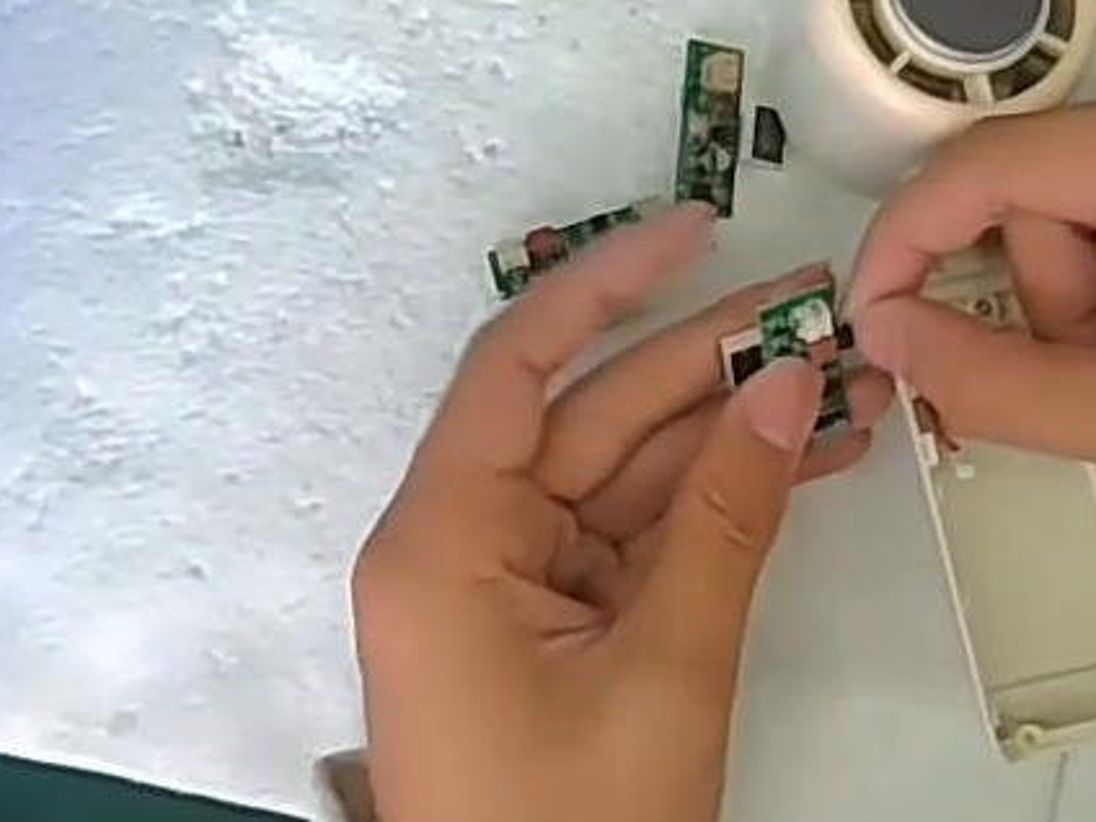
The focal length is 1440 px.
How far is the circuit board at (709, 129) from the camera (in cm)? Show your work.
Edges: (728, 45), (716, 218)
Real span ~ 3.8 cm
Span in pixels = sqrt((728 - 716)**2 + (218 - 45)**2) = 173 px
Depth = focal length * real span / span in pixels = 1440 * 3.8 / 173 = 31.6 cm
